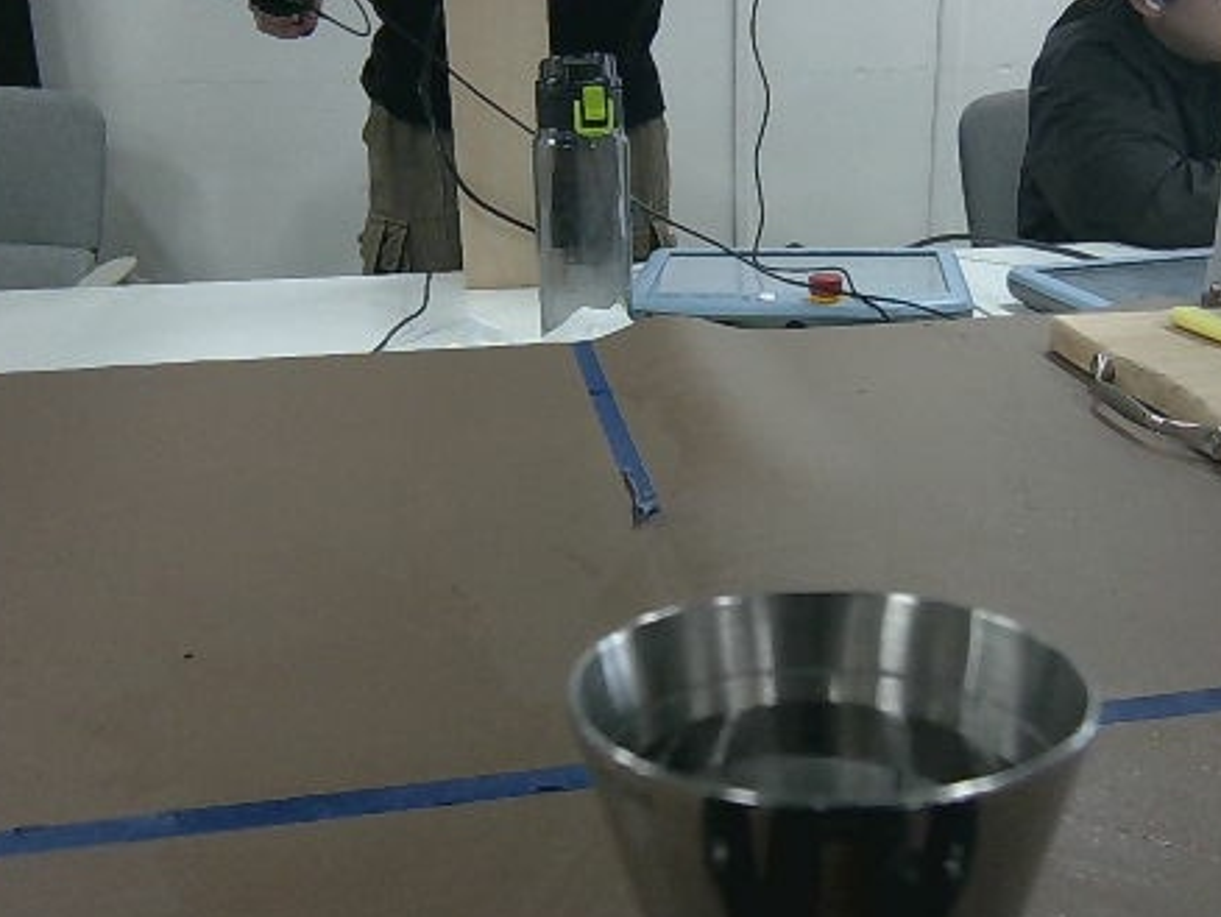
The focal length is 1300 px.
Lengthwise, the bottle located at (581, 174) comes in at around 0.174 m.
Side to side, the width of the bottle located at (581, 174) is about 0.065 m.
